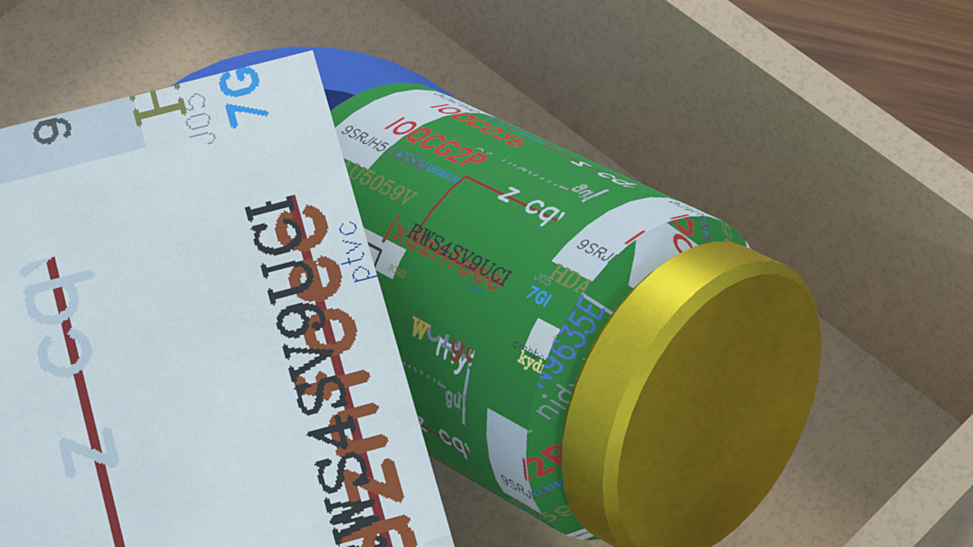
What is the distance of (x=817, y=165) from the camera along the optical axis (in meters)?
0.595

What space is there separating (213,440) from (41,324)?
0.042 metres

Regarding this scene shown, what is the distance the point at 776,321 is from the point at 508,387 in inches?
2.23

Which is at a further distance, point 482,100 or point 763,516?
point 482,100

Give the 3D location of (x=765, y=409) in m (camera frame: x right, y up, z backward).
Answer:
(0.057, -0.028, -0.519)

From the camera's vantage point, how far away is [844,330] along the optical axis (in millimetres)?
631

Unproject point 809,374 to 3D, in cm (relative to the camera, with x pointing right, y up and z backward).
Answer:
(6.7, -2.1, -52.6)

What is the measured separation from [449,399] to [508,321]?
0.076 feet

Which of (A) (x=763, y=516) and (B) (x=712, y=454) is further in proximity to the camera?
(A) (x=763, y=516)

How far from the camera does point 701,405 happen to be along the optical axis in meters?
0.501

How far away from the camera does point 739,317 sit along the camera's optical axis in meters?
0.499

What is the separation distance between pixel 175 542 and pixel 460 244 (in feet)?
0.274

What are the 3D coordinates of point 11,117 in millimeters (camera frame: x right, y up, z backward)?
(-124, 41, -661)

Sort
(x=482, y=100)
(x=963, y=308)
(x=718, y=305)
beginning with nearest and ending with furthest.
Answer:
(x=718, y=305), (x=963, y=308), (x=482, y=100)

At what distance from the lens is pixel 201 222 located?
1.668 ft

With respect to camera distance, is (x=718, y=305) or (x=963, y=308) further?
(x=963, y=308)

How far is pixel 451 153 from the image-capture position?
531mm

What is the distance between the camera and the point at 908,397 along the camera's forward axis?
62.3cm

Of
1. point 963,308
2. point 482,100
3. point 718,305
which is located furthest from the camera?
point 482,100

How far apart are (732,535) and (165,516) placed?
16.4 centimetres

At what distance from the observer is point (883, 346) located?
62.2 cm

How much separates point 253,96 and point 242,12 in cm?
17.0

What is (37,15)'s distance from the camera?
680 millimetres
